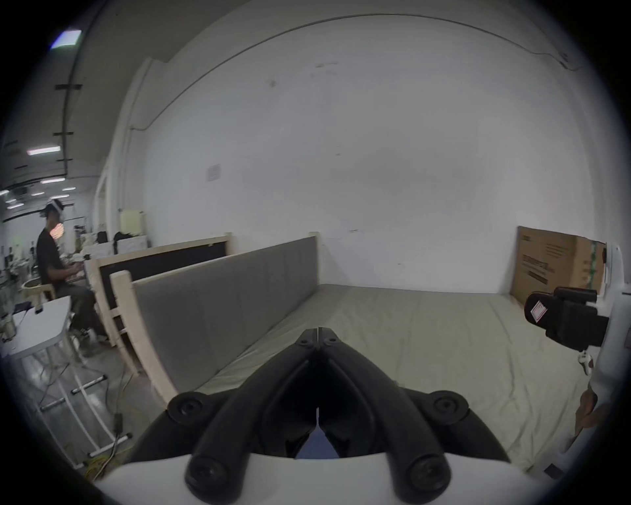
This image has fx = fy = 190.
Work out how much farther the spot at <187, 128> lies from the camera than the spot at <427, 159> does. [centimeters] Just the number. Answer: 77.7
At what distance from the camera does the spot at <301, 123> appear? [centimeters] Just the number. Answer: 121.9
The spot at <318, 125> or the spot at <432, 312>: which one is farther away from the camera? Answer: spot at <318, 125>
Measure how far the spot at <432, 312> and the spot at <427, 159> are from each other. [centimeters] Just the number. Answer: 92.6
